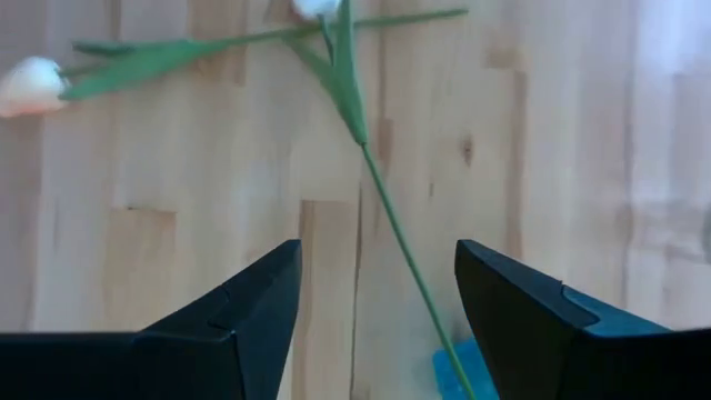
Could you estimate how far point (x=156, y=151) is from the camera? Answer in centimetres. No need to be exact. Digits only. 25
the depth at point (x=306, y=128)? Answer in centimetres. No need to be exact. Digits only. 27
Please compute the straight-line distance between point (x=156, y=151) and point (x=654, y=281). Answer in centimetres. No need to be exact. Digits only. 41
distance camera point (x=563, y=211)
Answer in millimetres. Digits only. 294
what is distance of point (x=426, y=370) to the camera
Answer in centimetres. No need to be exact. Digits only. 28
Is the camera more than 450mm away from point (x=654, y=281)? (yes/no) no
